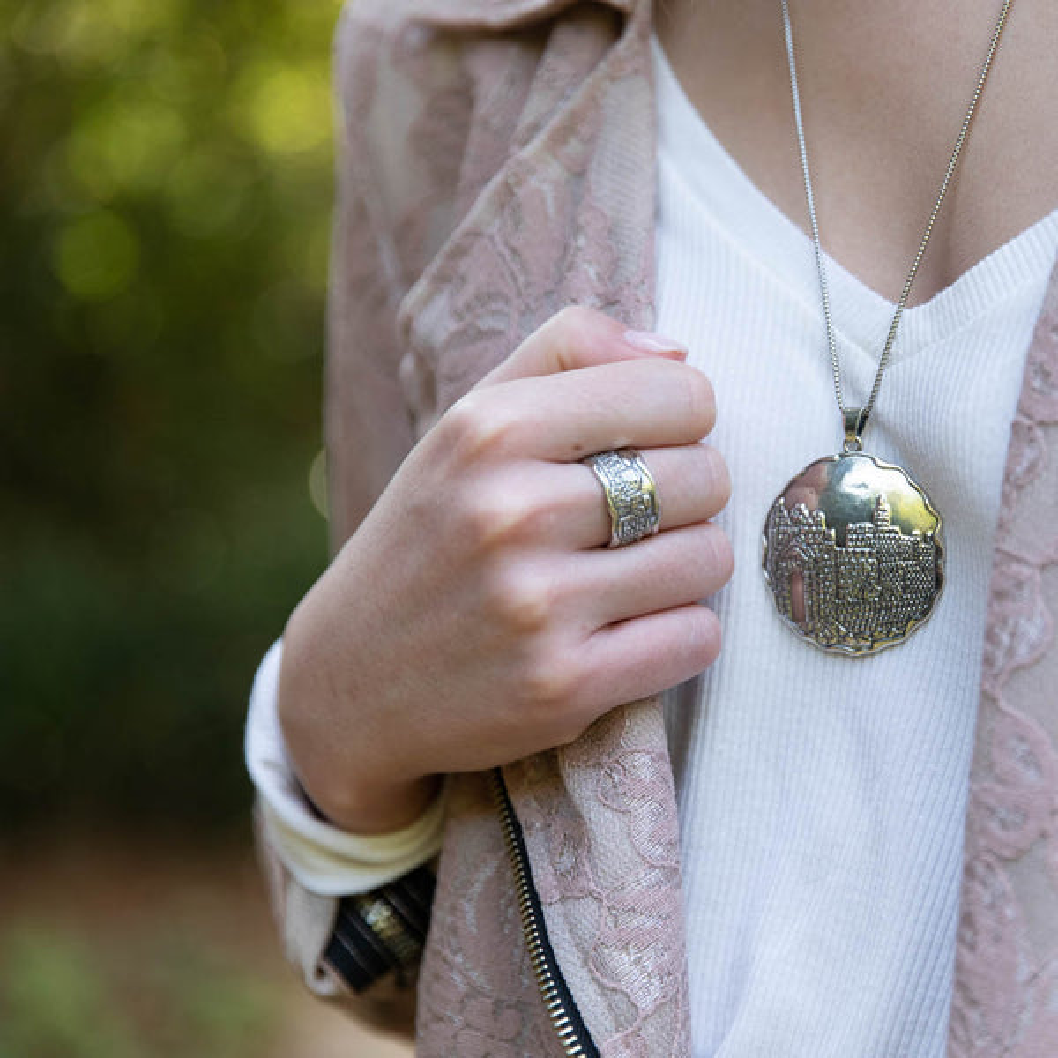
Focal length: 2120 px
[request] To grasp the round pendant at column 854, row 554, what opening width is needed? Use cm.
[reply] 4.2 centimeters.
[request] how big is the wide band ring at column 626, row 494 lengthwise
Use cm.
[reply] 1.9 centimeters.
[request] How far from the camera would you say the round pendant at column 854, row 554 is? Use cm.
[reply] 44.5 centimeters.
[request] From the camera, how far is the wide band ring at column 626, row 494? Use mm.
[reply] 444 millimeters.
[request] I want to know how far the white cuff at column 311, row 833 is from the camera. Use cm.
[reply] 51.6 centimeters.
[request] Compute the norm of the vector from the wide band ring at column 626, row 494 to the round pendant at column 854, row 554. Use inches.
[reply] 2.0 inches.
